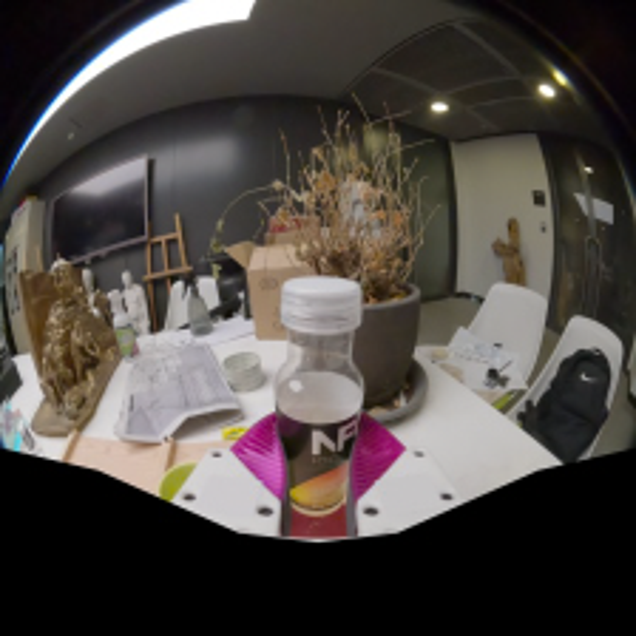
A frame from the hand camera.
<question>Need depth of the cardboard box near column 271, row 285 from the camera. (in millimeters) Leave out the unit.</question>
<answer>689</answer>
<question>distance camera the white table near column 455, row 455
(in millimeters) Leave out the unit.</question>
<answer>285</answer>
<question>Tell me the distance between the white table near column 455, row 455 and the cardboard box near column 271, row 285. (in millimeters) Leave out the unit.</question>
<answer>606</answer>
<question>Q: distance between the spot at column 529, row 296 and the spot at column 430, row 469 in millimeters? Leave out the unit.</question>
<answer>1210</answer>
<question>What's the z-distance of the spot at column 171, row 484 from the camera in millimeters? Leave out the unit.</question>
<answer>175</answer>
